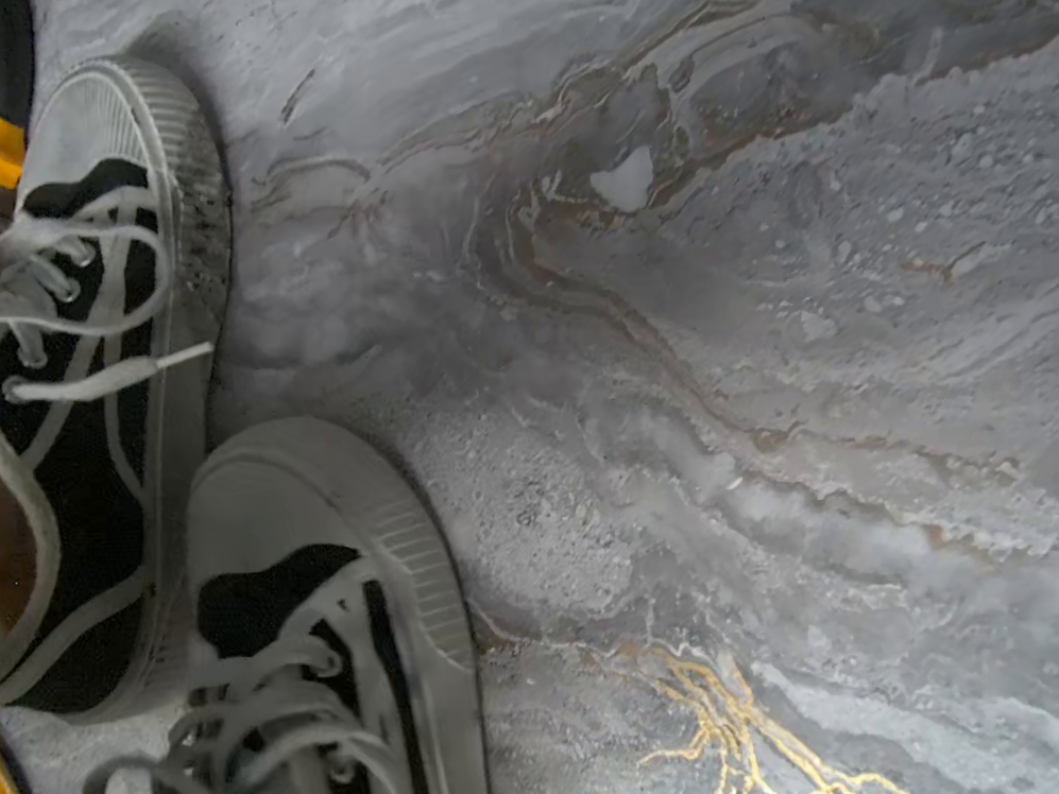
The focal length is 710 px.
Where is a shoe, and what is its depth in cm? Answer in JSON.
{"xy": [54, 378], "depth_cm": 28.0}
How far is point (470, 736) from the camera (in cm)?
24.7
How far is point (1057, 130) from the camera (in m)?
0.189
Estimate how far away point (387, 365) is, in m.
0.272
